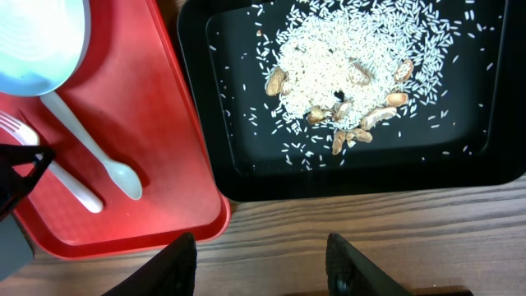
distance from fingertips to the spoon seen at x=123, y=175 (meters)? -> Roughly 0.269 m.
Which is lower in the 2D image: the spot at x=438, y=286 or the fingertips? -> The spot at x=438, y=286.
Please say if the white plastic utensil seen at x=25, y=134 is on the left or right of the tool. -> Left.
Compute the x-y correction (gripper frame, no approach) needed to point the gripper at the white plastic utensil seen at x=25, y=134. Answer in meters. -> Left: 0.280 m, then down: 0.045 m.
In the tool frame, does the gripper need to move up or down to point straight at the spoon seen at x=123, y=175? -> Down.
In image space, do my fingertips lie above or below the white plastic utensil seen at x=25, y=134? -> Below.
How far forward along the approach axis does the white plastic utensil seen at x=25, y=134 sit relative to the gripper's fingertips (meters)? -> Roughly 0.217 m.
